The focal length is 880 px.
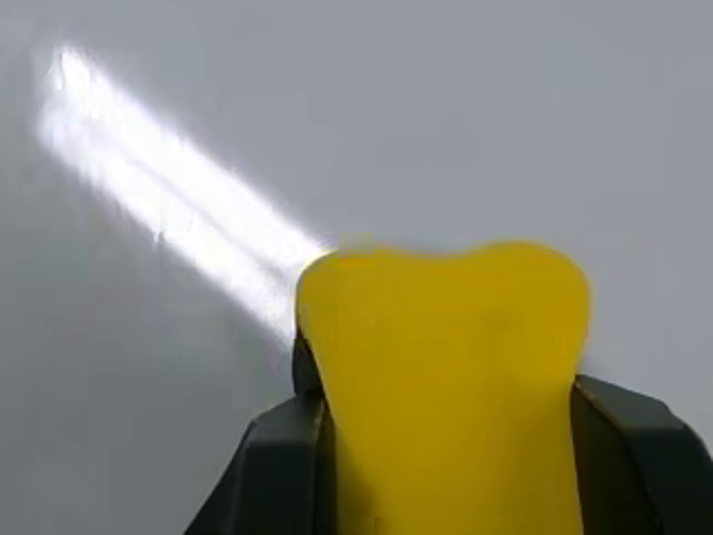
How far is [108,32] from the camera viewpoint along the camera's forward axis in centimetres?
14.1

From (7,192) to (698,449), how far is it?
10.6 cm

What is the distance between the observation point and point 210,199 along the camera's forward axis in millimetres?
132

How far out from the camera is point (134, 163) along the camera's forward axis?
0.14m

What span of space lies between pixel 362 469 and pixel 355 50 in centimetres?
7.3

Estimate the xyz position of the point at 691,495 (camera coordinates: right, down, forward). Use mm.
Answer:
(27, 19, 70)

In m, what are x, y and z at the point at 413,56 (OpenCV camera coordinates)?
(0.009, -0.032, 0.139)

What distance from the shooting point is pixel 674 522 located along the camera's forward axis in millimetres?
68

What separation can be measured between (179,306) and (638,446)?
74 millimetres

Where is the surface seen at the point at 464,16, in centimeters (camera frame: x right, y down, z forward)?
(1.7, -3.9, 14.1)

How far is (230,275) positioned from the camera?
130mm

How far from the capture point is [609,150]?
131mm

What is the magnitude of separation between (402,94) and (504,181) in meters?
0.02

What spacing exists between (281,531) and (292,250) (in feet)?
0.21

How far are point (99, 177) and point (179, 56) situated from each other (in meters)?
0.02

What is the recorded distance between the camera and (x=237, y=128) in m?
0.14

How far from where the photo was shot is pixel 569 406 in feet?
0.31

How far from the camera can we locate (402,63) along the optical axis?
0.455 ft
